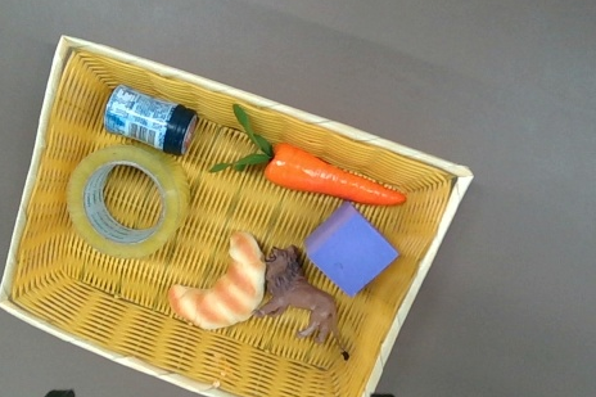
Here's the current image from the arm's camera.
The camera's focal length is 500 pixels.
Which is narrower when measured in real life, the tape or the yellow basket at column 90, row 298? tape
Must the yellow basket at column 90, row 298 go left or right to be in the horizontal centre of the picture? right
Is the yellow basket at column 90, row 298 down or up from the tape as it appears in the image? down
left or right: which way must the tape shift to be centred horizontally in the frame? right
